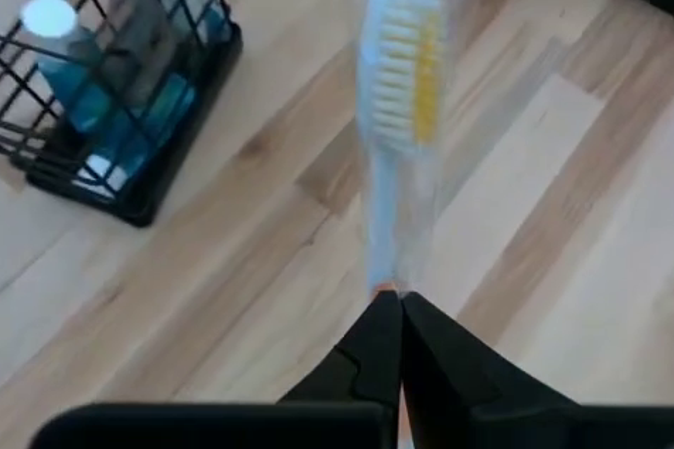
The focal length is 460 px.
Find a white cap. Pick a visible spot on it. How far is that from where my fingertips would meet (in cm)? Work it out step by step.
Where the fingertips would meet: pixel (400, 309), depth ≈ 10.9 cm
White cap: pixel (48, 12), depth ≈ 21.3 cm
Ahead = object depth − fingertip depth = 21.3 − 10.9 = 10.4 cm
Right of the fingertips ≈ -15.4 cm
Down from the fingertips ≈ -12.1 cm
Straight-line distance = √(ahead² + right² + down²) = √(10.4² + (-15.4)² + (-12.1)²) = 22.2 cm
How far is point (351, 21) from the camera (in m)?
0.343
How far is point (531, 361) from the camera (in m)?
0.261
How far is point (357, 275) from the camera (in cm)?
27.6
